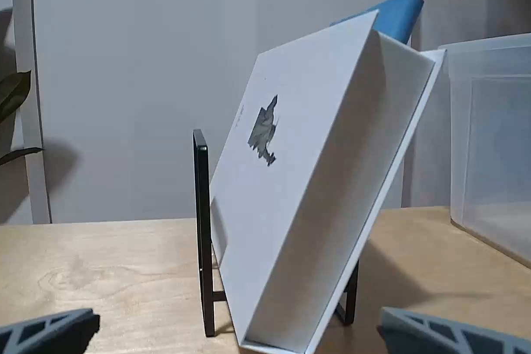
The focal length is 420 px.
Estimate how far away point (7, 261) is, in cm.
43.0
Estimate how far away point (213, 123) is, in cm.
155.0
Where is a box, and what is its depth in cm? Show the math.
Location: (332, 104)
Endpoints: (235, 331), (370, 12)
Size in the image = sqrt((370 - 235)**2 + (331 - 12)**2) = 346 px
Real size ~ 16.6 cm
Distance = focal length * real size / size in the image = 420 * 16.6 / 346 = 20.2 cm
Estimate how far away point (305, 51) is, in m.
0.264
